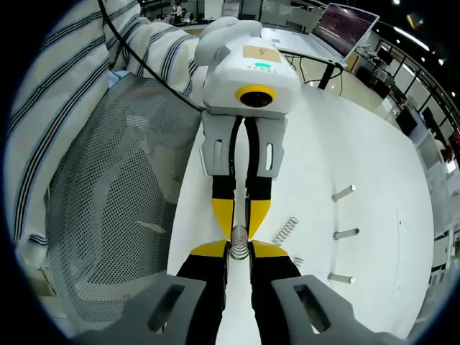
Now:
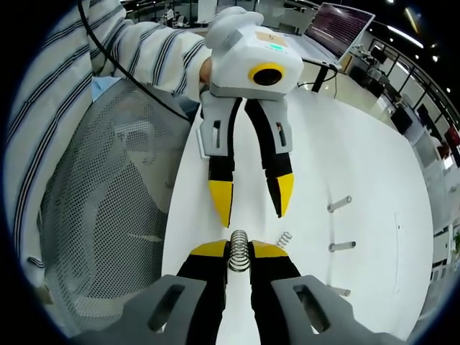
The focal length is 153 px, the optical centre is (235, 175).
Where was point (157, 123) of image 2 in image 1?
[169, 112]
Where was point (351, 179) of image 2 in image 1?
[354, 172]
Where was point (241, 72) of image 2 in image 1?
moved
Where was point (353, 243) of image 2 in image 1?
[357, 230]
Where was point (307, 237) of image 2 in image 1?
[313, 224]
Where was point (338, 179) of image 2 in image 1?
[342, 171]
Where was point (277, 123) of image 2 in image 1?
moved
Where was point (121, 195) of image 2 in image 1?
[131, 178]
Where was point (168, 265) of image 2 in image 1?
[175, 249]
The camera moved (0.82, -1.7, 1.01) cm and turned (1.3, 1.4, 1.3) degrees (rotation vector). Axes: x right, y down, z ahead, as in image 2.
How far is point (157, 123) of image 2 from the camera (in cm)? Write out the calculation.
Match in image 1: (169, 112)
Lens distortion: too large to triangulate
Estimated depth ~ 23.8 cm
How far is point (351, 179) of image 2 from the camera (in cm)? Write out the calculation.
Match in image 1: (354, 172)
Lens distortion: too large to triangulate
Estimated depth ~ 28.1 cm
